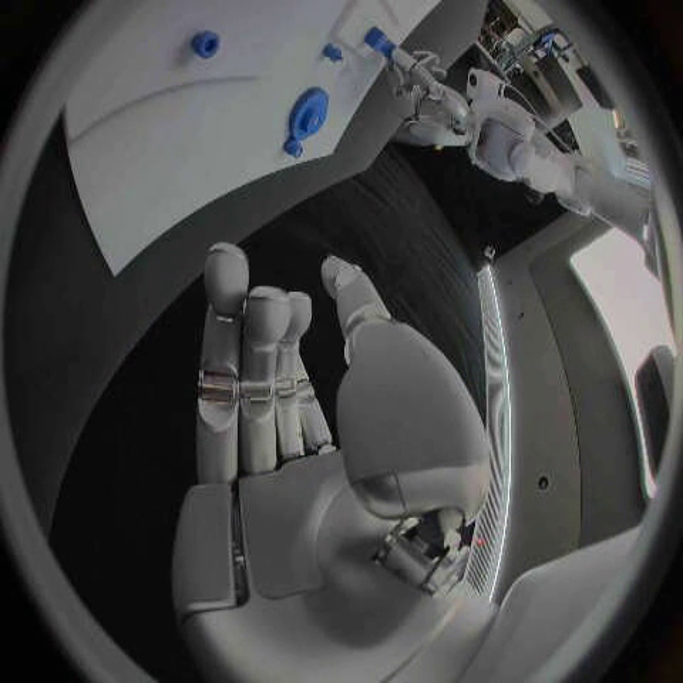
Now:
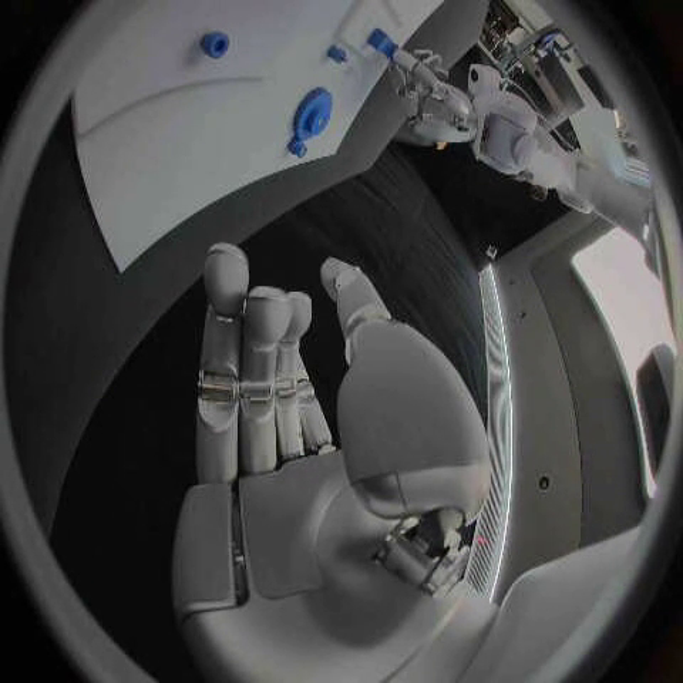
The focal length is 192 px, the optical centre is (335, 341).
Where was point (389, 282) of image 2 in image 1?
[387, 283]
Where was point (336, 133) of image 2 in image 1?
[334, 133]
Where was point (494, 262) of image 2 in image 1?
[492, 263]
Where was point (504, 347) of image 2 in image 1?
[502, 349]
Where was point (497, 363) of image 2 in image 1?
[495, 365]
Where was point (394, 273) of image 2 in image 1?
[393, 274]
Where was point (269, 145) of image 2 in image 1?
[266, 145]
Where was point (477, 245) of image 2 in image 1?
[475, 246]
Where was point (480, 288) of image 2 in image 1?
[478, 289]
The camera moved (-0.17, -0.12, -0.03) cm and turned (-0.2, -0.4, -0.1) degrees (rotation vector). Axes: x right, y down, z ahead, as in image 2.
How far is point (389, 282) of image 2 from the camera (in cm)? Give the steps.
Same point in image 1: (387, 283)
Lens distortion: too large to triangulate
Depth by eye ~ 102.1 cm
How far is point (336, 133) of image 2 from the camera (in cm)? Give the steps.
Same point in image 1: (334, 133)
Lens distortion: small
With the camera's turn undone = (334, 133) rotated by (0.2, 0.4, 0.1) degrees = (336, 132)
Shift in y = 132 - 133 = -1 px, too small to triangulate
Depth by eye ~ 25.4 cm
